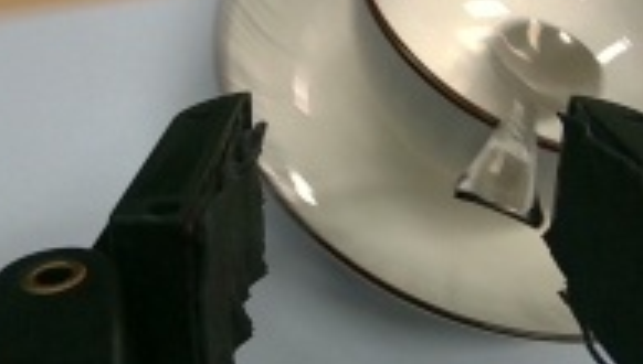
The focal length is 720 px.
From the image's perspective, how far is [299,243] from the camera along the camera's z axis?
8.36 inches

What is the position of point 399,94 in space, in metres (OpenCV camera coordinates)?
(0.019, -0.021, 0.169)

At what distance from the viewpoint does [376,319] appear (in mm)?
202

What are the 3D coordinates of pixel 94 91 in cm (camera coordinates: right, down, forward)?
(-7.3, -3.0, 23.3)

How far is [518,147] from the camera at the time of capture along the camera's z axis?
0.462ft

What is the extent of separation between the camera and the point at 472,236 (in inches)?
8.20

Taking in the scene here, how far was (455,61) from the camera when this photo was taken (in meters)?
0.214

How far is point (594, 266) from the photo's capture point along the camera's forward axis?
0.308 feet

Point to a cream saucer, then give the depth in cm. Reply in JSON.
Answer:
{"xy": [336, 64], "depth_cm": 22.7}

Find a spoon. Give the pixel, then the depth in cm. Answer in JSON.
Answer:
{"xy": [518, 130], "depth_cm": 14.5}

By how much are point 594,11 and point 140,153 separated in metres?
0.146

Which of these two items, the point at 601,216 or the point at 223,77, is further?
the point at 223,77

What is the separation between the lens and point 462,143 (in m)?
0.164

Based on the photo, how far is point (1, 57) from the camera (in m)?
0.237

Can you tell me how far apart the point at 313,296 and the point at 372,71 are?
0.067 meters

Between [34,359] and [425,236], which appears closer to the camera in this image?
[34,359]

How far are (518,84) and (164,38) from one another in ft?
0.393

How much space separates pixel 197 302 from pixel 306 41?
161 millimetres

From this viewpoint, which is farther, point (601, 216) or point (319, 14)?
point (319, 14)
